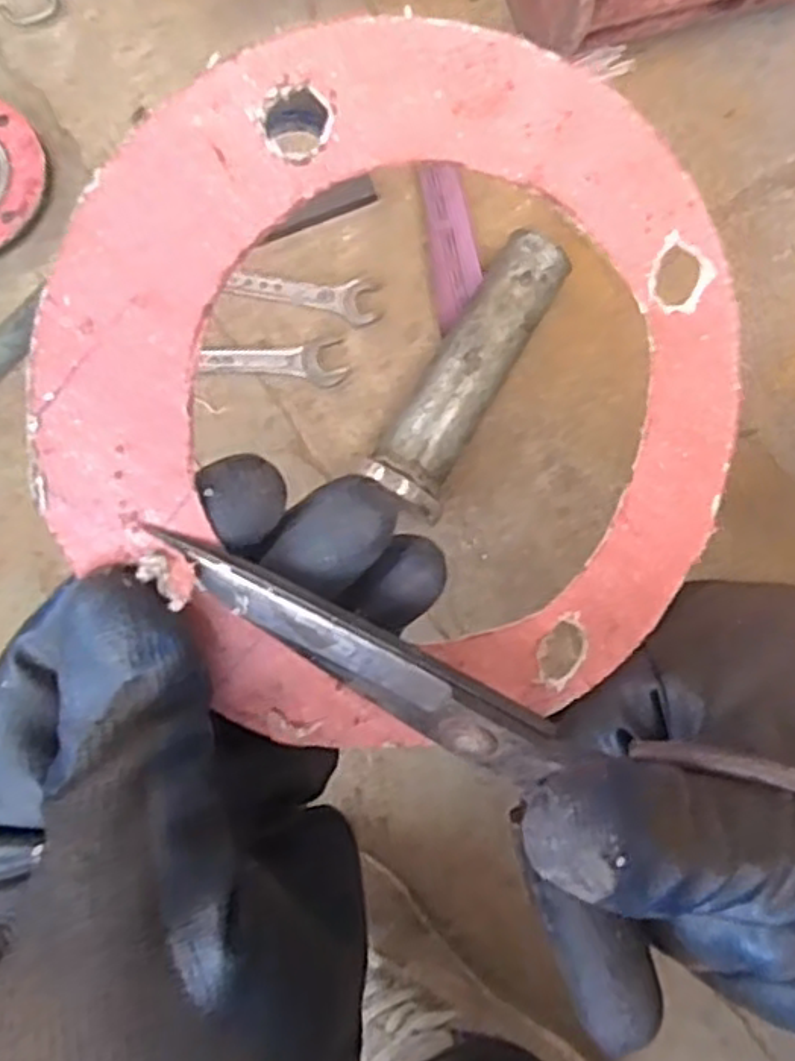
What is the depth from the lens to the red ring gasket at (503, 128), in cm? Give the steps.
Edges: (383, 15), (383, 747)
True span parallel to the image plane ≈ 15.6 cm
Span in the image = 747 - 15 = 732 px
Focal length ≈ 860 px
Depth = focal length · true span / span in the image = 860 · 15.6 / 732 = 18.3 cm
